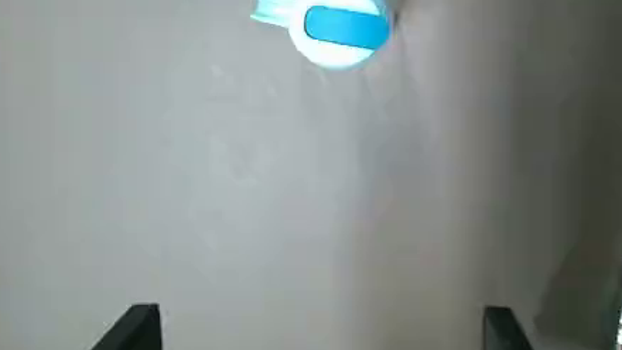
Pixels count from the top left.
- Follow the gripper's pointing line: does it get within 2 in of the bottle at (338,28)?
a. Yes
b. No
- b.
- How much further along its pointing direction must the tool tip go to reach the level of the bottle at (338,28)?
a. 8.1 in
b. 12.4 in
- a.
